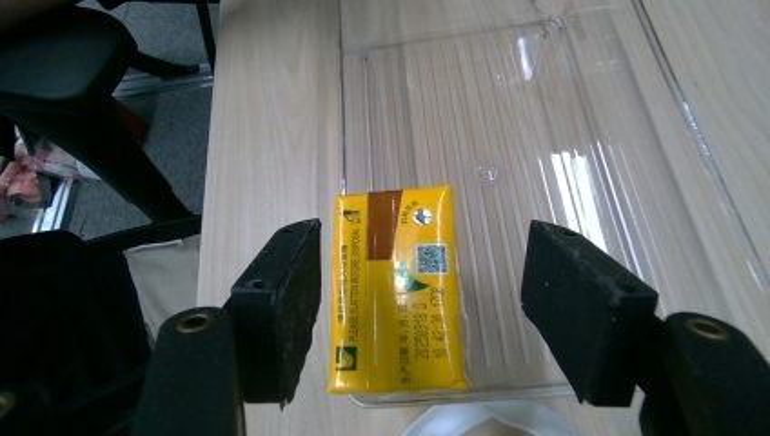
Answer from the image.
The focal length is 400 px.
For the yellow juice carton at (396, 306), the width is 1.5 inches.
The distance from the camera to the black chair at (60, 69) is 11.4 inches.
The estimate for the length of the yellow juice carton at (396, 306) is 2.4 inches.
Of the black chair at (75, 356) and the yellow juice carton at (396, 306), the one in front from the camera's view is the yellow juice carton.
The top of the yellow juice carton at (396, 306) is 4.5 inches above the work surface.
